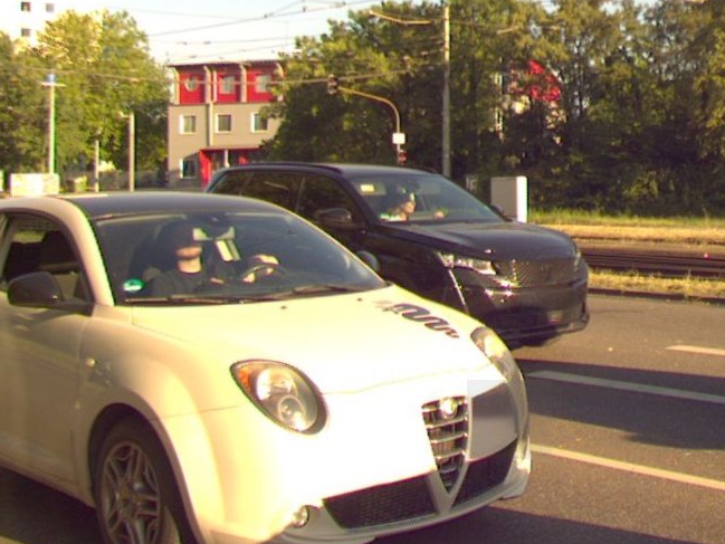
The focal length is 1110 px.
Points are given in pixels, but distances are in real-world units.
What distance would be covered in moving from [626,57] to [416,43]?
15.4 meters

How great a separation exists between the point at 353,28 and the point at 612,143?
2367cm

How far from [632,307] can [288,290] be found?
910 cm

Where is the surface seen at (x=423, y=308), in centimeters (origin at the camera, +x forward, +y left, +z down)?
(507, -29, 16)

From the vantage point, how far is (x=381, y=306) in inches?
195

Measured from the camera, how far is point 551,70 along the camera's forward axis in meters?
55.0

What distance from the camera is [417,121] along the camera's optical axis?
6875 centimetres

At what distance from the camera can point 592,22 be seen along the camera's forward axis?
2117 inches

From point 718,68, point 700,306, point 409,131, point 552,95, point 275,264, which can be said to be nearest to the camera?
point 275,264

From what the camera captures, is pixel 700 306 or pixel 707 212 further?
pixel 707 212

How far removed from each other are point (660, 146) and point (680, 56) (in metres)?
6.77

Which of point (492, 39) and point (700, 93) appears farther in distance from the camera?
point (492, 39)

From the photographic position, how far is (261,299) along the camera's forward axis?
4739 millimetres

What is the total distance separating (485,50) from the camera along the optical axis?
62.6 metres

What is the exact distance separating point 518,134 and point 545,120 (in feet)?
5.34

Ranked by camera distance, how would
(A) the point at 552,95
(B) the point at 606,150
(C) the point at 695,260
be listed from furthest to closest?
(A) the point at 552,95 > (B) the point at 606,150 > (C) the point at 695,260

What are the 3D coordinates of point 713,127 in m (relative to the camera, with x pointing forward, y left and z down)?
(44.29, -14.46, -5.70)

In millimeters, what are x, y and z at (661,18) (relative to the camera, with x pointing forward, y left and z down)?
(59266, -16470, -13571)

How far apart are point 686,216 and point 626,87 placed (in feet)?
33.7

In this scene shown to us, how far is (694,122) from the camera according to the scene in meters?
47.0

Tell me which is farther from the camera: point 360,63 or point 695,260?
point 360,63

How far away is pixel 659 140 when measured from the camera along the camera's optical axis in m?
50.8

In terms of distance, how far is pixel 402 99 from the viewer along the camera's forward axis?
67.6m
